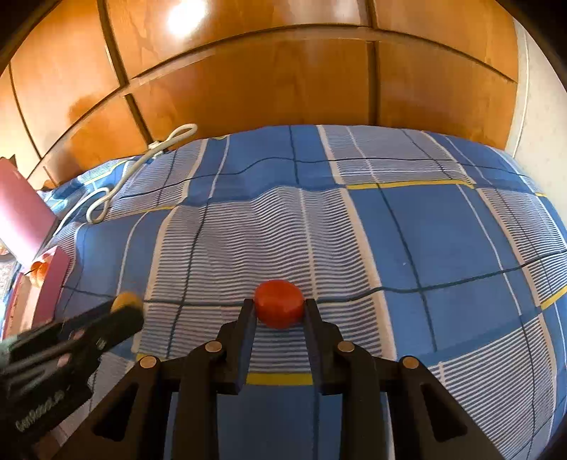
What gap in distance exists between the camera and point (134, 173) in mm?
292

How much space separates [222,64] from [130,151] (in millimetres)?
237

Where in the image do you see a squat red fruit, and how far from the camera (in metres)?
[280, 303], 0.110 metres

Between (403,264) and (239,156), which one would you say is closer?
(403,264)

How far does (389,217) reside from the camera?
0.523 ft

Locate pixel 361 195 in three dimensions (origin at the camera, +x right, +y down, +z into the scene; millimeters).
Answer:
(73, -46, 179)

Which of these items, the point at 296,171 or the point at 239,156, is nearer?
the point at 296,171

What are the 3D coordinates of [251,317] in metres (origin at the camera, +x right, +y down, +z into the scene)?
(-0.013, 0.035, 0.104)

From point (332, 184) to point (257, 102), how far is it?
195 mm

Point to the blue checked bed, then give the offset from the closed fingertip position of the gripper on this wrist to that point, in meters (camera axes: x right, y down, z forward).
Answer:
(442, 226), offset (0.137, -0.054, 0.015)

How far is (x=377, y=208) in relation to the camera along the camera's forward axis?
167 millimetres

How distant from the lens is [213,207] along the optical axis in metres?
0.201

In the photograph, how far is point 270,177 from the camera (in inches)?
8.28

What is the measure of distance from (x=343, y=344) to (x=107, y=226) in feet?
0.883

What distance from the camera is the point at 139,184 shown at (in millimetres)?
259

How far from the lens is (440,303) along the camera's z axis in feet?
0.360

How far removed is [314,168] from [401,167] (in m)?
0.097

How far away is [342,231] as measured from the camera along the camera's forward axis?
0.513 ft
